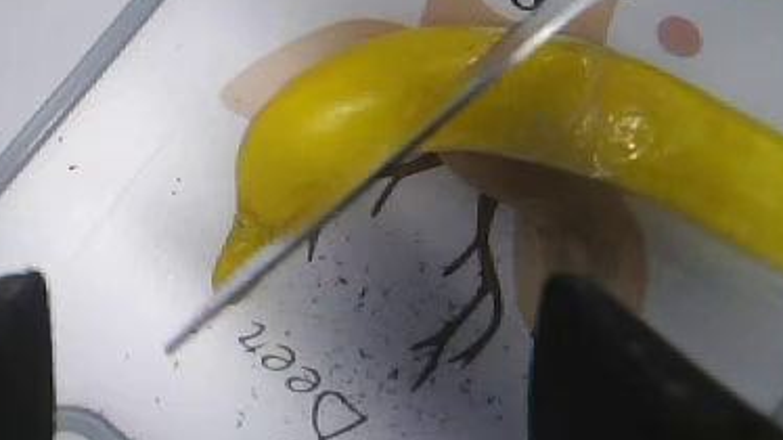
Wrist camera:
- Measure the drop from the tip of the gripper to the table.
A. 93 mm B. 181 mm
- B
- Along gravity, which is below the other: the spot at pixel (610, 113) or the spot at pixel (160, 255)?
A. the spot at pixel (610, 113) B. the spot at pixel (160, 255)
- B
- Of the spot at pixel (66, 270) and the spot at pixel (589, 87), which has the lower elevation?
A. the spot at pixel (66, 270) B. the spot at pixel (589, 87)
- A
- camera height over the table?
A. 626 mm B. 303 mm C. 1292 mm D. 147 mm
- B
